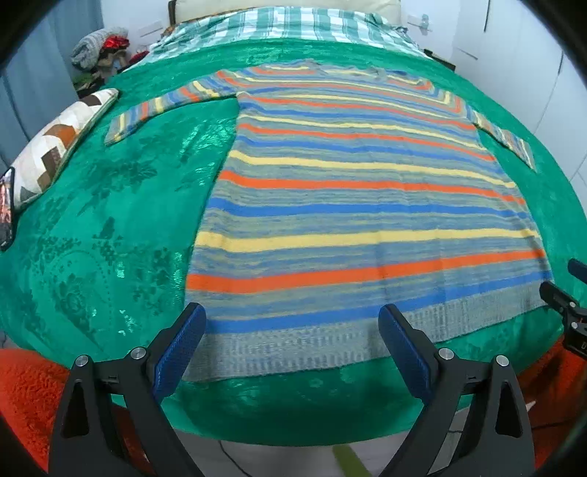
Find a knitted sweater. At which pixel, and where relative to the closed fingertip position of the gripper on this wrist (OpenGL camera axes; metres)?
[349, 205], offset (0.044, 0.063, -0.035)

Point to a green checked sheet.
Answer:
[293,22]

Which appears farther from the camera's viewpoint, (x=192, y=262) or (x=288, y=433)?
(x=192, y=262)

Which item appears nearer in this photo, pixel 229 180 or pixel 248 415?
pixel 248 415

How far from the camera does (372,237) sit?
0.152 metres

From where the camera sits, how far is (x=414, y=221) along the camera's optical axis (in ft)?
0.520

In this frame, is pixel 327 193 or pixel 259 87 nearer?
pixel 327 193

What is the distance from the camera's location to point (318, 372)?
0.114 m

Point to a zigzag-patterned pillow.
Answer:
[55,146]

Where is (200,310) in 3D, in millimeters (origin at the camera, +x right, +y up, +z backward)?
(-46, -34, -106)

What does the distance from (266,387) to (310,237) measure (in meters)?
0.099

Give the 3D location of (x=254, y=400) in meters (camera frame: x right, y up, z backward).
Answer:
(-0.021, -0.089, -0.105)

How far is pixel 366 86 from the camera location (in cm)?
30.7

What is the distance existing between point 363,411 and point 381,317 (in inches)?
2.34

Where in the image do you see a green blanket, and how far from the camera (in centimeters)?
(109, 219), 15.8 centimeters

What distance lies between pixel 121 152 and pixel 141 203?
13.0 centimetres

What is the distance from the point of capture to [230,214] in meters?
0.158

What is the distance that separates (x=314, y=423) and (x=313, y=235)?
12.0 cm

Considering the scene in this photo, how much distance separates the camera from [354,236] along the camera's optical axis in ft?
0.500

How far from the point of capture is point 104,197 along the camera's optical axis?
0.566 ft

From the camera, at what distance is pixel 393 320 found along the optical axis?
0.309ft
